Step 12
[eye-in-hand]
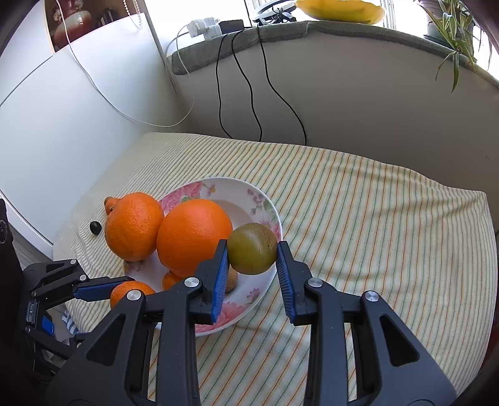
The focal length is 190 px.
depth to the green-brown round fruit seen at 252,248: 101 mm
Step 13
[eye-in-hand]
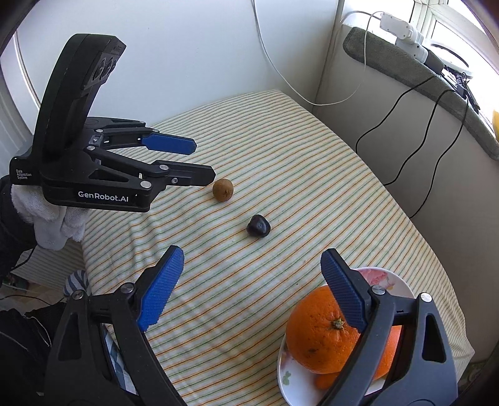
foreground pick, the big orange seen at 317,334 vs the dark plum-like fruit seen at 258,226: The big orange
